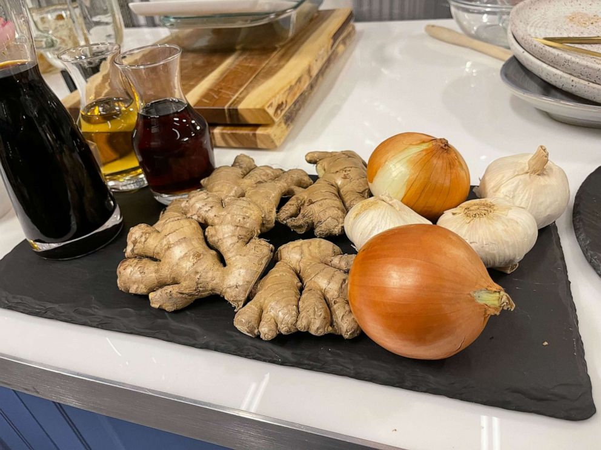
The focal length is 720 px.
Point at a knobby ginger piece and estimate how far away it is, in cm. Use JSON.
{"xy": [223, 233], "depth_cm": 49.1}
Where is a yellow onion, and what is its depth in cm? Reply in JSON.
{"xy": [422, 291], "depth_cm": 40.0}
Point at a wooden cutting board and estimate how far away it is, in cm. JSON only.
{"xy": [257, 74], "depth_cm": 74.0}
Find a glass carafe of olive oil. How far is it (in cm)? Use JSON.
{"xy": [106, 113], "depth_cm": 59.2}
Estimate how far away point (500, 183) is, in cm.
49.7
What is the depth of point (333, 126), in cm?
71.6
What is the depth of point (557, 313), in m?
0.442
